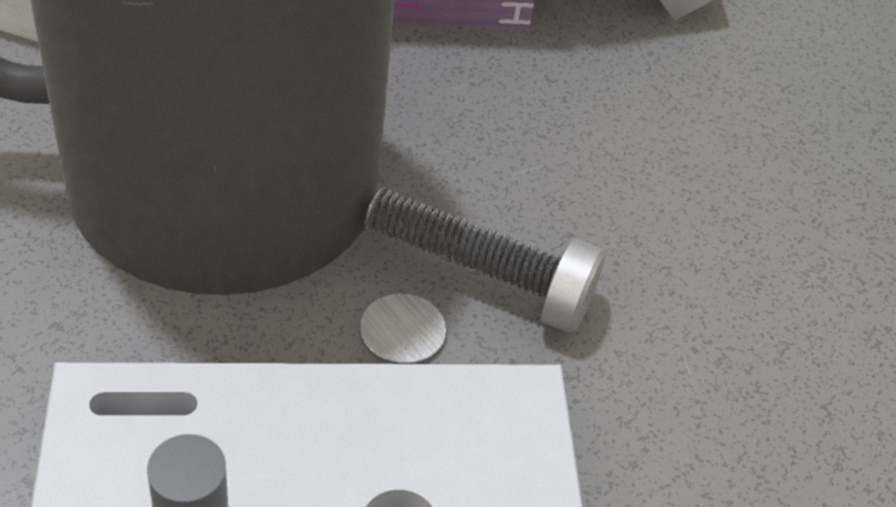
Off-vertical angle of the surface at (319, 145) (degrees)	0°
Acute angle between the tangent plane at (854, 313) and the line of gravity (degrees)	90°
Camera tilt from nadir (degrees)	41°
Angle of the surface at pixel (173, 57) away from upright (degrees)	0°
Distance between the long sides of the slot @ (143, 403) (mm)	6 millimeters
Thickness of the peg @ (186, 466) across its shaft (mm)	13 millimeters
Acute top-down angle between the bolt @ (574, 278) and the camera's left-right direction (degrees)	24°
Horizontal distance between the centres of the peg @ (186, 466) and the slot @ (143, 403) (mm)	48 millimeters
